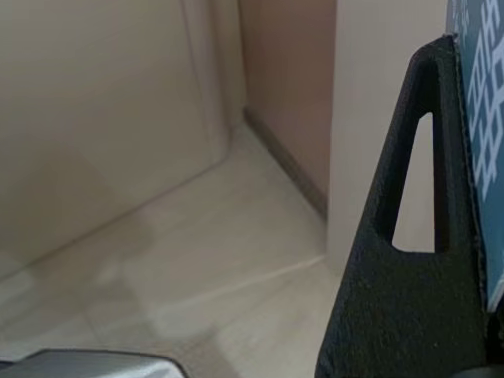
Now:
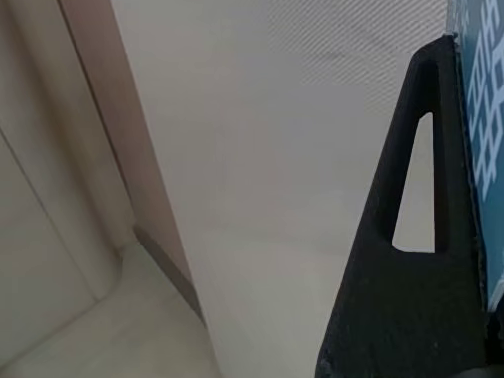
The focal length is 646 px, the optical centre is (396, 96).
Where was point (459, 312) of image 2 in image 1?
on the gripper
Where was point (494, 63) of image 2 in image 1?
on the gripper
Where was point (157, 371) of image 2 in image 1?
[262, 223]
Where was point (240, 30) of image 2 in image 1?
out of view
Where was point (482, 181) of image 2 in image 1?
on the gripper
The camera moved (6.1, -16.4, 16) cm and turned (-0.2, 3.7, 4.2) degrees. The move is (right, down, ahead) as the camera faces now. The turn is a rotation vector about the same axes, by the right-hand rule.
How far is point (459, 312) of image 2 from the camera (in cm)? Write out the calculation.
In image 1: it moves with the camera, so can't triangulate
Depth: about 7.6 cm
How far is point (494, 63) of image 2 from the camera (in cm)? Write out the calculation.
In image 1: it moves with the camera, so can't triangulate
Depth: about 8.4 cm
